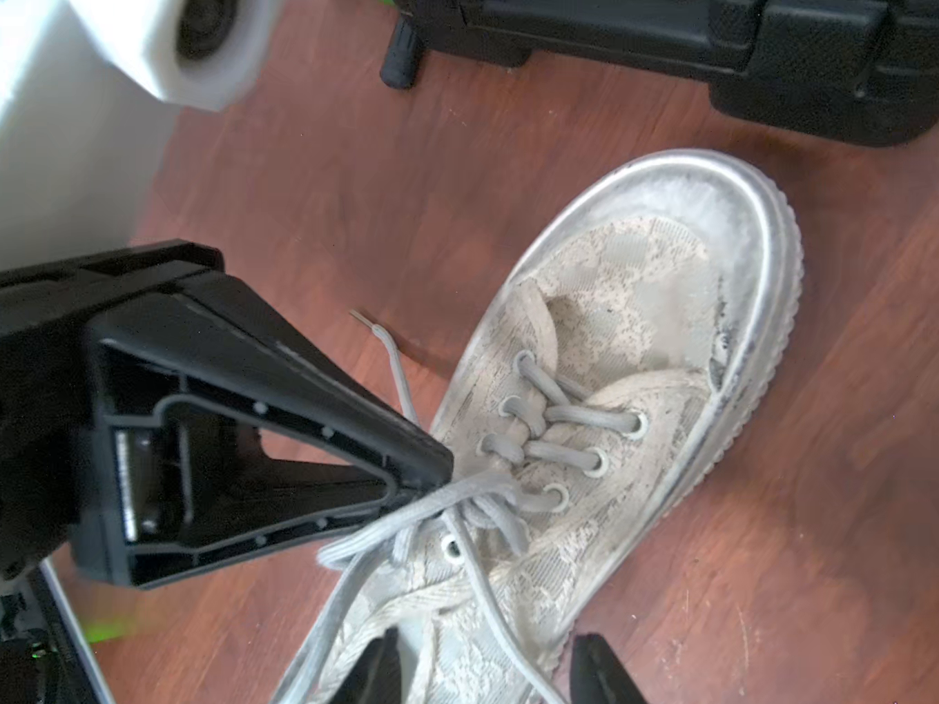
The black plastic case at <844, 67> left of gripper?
nope
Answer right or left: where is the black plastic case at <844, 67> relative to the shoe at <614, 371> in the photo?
right
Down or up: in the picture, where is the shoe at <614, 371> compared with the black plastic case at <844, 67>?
down
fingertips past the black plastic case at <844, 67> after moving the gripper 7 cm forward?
nope
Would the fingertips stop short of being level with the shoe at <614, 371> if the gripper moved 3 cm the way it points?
yep
